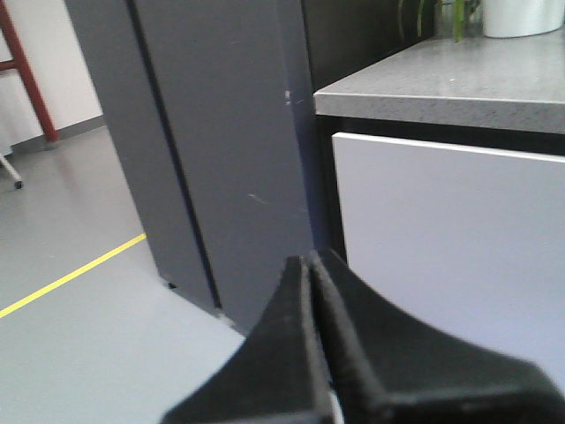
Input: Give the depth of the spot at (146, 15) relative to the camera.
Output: The spot at (146, 15) sits about 100.4 cm away.
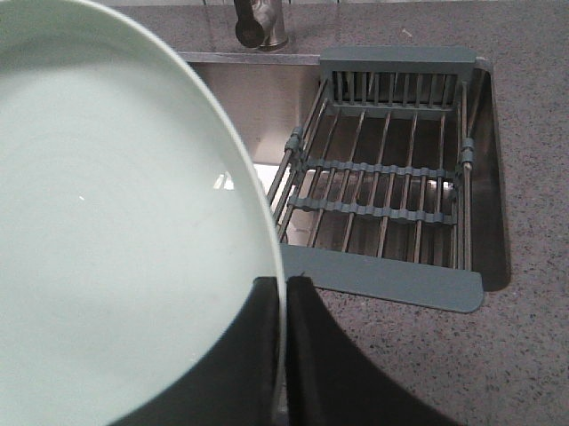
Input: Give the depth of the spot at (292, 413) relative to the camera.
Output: The spot at (292, 413) sits about 8.7 cm away.
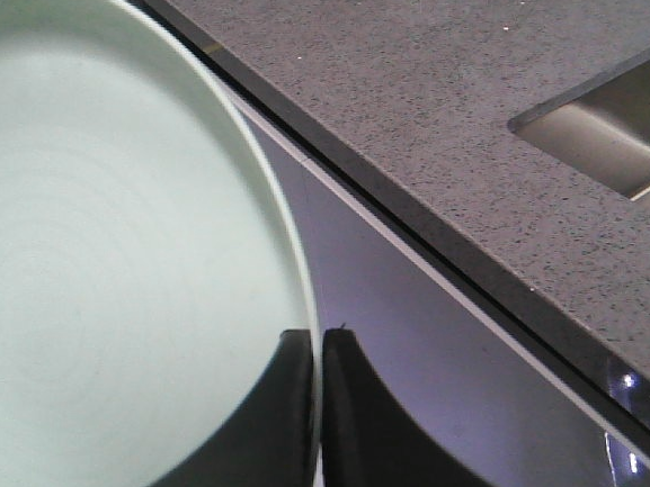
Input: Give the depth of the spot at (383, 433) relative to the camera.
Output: The spot at (383, 433) sits about 7.8 cm away.
